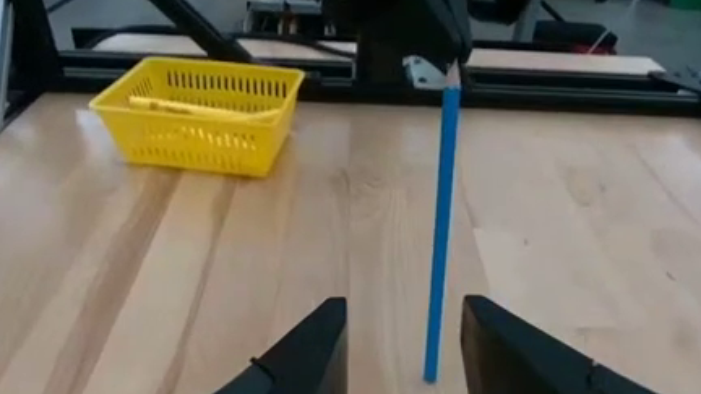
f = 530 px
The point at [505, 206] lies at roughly 42.3 cm from the camera.
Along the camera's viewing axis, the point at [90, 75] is 56.2 cm out.
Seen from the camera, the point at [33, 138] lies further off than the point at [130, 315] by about 16.8 cm.
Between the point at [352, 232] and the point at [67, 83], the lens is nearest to the point at [352, 232].
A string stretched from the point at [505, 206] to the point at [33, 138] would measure 42.5 cm.
